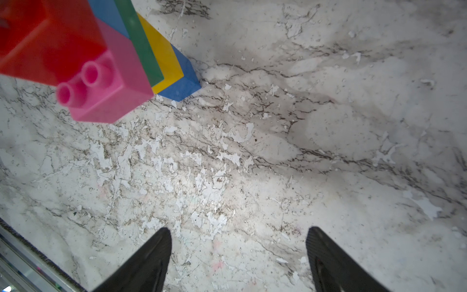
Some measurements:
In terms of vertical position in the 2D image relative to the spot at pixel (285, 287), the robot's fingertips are further up.
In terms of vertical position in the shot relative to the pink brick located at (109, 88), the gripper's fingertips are further down.
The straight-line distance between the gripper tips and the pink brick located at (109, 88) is 9.3 cm.
